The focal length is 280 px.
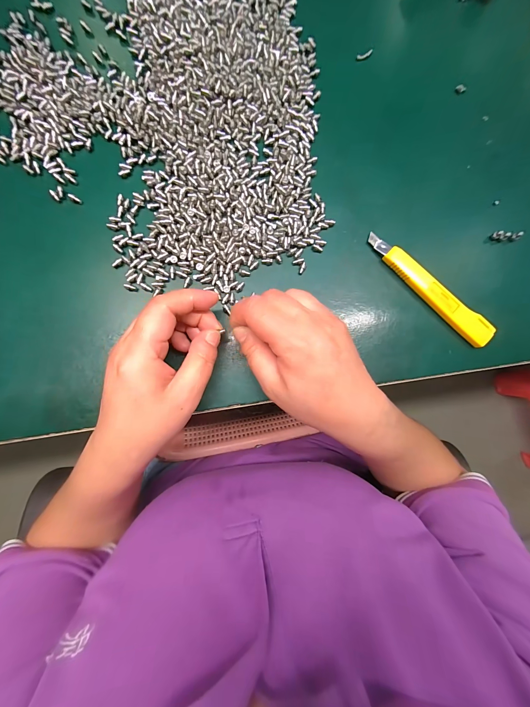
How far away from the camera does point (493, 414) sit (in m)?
1.084

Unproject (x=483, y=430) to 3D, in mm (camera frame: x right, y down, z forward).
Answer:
(892, 315, 1125)

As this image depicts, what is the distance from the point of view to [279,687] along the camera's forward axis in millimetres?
144

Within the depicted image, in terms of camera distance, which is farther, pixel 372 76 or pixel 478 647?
pixel 372 76

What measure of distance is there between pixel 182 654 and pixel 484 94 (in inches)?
19.60

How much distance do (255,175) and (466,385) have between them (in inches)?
49.02

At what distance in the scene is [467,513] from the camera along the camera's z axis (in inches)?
9.19

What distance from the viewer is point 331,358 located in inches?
7.07

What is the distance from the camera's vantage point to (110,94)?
0.247 m

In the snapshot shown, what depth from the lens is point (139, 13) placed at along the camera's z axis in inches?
9.98

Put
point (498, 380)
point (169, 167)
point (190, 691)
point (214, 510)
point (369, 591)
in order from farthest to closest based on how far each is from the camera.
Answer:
point (498, 380)
point (169, 167)
point (214, 510)
point (369, 591)
point (190, 691)

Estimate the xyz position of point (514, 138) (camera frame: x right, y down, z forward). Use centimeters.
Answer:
(23.8, -20.5, 26.3)

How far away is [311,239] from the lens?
24.5 centimetres

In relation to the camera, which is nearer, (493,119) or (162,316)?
(162,316)

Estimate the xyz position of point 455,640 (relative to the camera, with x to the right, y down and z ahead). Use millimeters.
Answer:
(108, 163, 156)

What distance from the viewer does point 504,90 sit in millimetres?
265

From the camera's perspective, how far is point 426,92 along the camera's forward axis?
26.8cm

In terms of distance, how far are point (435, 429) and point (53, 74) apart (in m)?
1.542

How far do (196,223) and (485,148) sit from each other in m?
0.282

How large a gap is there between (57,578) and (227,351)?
0.695ft

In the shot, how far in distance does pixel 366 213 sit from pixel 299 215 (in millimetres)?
63

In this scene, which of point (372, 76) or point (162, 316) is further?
point (372, 76)

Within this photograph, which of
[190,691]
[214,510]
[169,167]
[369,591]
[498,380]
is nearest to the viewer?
[190,691]
